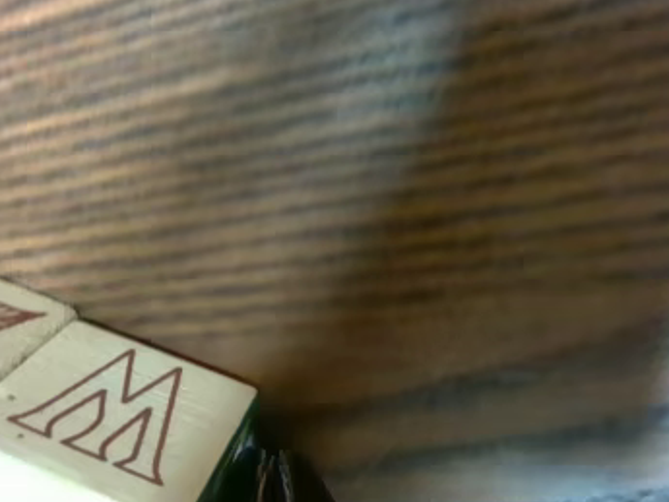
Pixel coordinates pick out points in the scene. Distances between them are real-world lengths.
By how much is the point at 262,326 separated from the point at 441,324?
0.079 feet

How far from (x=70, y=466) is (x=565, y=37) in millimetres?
71

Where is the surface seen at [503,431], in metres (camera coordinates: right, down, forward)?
(0.022, 0.024, 0.085)

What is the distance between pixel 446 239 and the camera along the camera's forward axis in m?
0.077

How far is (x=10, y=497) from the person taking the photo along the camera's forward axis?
0.070 metres

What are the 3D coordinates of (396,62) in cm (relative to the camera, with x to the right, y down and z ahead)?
(0.7, -2.1, 7.1)

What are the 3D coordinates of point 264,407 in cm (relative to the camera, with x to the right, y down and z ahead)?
(-1.1, 2.3, 9.3)

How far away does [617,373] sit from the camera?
0.258ft

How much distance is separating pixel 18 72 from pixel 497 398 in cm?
7.7

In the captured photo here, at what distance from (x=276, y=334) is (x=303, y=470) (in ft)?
0.060

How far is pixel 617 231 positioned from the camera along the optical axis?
7.3 cm

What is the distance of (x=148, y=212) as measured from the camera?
3.33 inches

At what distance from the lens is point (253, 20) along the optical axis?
7.2cm

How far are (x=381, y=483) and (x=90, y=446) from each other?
0.140 feet

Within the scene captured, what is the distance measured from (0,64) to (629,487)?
3.93 inches

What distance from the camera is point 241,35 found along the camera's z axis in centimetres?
7.3

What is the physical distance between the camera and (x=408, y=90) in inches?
2.82

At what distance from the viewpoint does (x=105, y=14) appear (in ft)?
0.249

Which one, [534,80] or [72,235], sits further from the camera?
[72,235]
